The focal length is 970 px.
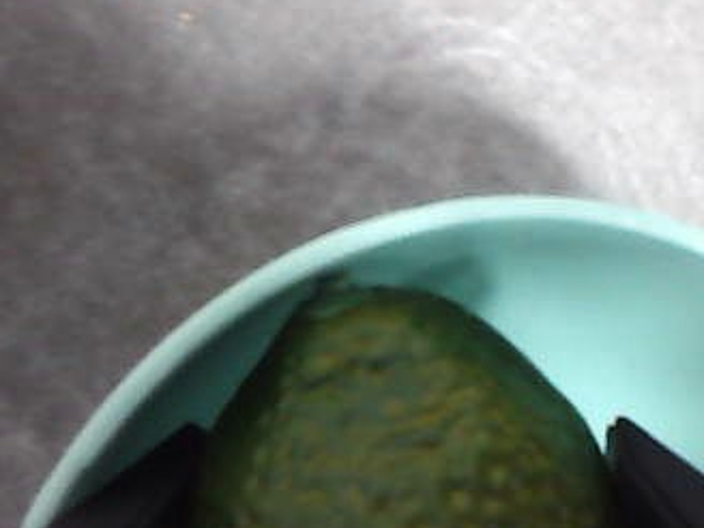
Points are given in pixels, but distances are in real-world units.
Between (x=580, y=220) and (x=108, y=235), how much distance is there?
2.97 inches

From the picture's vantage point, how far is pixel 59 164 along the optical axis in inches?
6.21

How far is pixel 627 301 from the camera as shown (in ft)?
0.479

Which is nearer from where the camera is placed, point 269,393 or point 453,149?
point 269,393

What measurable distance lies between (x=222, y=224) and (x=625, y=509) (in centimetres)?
8.2

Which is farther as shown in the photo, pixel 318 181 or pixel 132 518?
pixel 318 181

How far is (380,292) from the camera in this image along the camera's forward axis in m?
0.111

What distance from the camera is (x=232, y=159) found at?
0.162 meters

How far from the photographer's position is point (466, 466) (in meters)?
0.092

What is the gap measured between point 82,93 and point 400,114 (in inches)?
2.05

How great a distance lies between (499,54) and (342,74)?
0.094 ft

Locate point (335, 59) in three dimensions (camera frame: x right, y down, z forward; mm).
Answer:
(-3, -35, 165)

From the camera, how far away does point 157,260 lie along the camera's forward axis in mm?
160

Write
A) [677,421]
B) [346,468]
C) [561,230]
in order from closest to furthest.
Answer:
[346,468]
[561,230]
[677,421]

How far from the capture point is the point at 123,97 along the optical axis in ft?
0.523

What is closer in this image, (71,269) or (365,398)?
(365,398)

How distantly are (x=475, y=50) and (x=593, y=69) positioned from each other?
0.023 meters

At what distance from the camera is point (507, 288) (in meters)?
0.150

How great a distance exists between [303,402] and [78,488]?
1.20 inches

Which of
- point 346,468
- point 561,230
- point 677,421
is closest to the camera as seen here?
point 346,468

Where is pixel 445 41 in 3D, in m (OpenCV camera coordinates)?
(0.016, -0.039, 0.169)

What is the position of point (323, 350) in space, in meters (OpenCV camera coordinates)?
(-0.003, 0.009, 0.103)

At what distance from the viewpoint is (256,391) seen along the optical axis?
10.6 centimetres
